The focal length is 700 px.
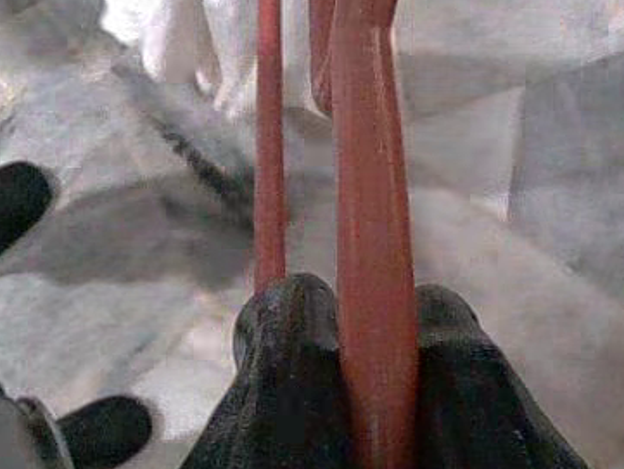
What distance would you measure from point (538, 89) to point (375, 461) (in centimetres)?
82.4

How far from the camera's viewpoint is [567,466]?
62 mm

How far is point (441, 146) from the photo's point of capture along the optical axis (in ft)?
2.592

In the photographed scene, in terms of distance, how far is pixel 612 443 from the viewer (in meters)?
0.747

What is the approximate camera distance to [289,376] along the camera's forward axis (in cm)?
6.7

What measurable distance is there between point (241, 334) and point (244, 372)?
0.043ft

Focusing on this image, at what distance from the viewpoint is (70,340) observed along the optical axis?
68.0 centimetres

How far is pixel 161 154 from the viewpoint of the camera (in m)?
0.733

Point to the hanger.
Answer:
[372,234]

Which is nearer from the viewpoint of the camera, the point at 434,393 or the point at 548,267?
the point at 434,393

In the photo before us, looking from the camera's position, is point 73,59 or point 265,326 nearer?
point 265,326

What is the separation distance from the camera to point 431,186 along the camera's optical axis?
77.7cm

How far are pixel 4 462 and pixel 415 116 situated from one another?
0.588 meters

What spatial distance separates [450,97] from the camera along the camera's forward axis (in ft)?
2.644

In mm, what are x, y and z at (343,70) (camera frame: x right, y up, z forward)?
(4, 20, 88)

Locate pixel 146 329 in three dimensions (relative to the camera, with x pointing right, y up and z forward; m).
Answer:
(-0.165, -0.096, 0.692)

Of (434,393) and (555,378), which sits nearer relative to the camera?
(434,393)
